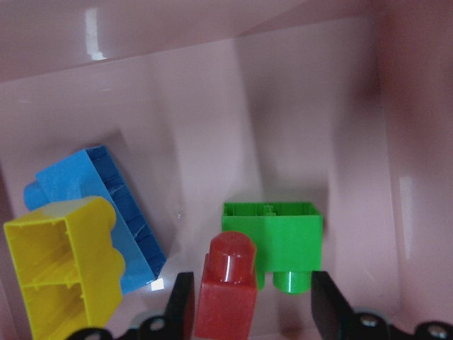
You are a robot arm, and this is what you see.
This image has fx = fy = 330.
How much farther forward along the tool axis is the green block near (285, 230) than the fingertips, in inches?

2.4

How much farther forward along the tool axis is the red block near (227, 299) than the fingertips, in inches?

0.8

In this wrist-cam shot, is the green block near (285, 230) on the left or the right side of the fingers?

right

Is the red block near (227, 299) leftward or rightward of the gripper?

left

